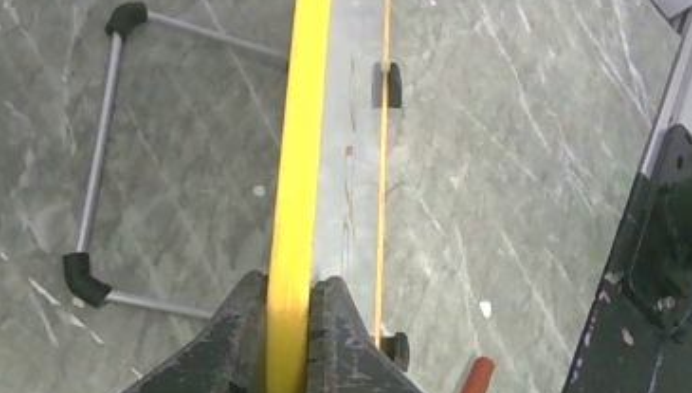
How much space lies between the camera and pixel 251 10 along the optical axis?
46.3 cm

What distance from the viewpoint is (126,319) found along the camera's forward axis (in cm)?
35.3

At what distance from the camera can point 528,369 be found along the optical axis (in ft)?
1.620

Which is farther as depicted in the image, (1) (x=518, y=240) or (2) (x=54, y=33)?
(1) (x=518, y=240)

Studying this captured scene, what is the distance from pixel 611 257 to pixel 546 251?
0.069 meters

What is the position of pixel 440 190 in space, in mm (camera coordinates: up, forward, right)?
(3, 505, 58)

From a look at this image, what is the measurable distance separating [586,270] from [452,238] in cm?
12.3

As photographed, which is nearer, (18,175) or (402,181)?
(18,175)

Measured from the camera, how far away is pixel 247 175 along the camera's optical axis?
41.9 centimetres

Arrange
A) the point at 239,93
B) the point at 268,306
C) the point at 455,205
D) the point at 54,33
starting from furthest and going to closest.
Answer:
the point at 455,205, the point at 239,93, the point at 54,33, the point at 268,306

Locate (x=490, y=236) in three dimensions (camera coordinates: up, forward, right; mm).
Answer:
(-25, 516, 90)

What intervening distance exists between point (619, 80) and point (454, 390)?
13.67 inches

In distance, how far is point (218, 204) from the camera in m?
0.404

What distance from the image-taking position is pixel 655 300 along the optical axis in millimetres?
582

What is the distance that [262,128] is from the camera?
1.435 feet

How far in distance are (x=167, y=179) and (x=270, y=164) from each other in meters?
0.061

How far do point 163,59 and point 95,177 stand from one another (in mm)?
80

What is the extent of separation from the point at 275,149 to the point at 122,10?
10.5cm

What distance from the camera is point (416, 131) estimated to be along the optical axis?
1.673ft

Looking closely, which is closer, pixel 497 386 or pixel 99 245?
pixel 99 245

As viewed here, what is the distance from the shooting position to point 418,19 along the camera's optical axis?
1.814 feet

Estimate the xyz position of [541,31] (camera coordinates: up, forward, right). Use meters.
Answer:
(0.128, 0.637, 0.151)

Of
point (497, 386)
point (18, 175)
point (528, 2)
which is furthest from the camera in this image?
point (528, 2)
